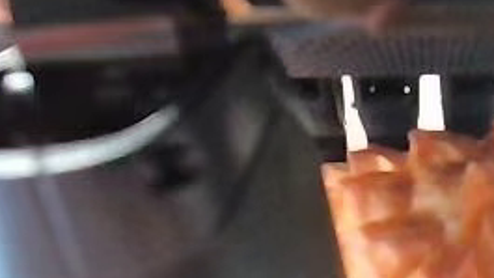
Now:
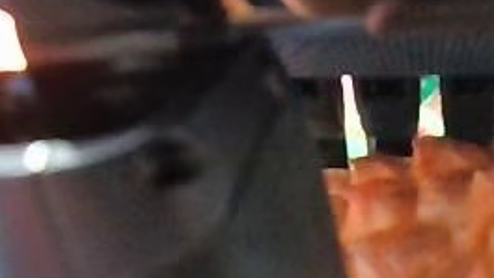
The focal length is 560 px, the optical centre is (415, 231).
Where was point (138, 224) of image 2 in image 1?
on the gripper
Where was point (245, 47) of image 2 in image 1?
on the gripper
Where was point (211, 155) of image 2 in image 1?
on the gripper
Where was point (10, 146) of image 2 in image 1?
on the gripper
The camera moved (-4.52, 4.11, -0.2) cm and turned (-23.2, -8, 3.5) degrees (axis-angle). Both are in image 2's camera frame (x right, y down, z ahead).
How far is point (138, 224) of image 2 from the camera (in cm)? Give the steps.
In image 1: it moves with the camera, so can't triangulate
Depth ~ 4.4 cm
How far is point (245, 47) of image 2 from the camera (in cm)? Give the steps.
In image 1: it moves with the camera, so can't triangulate
Depth ~ 5.1 cm
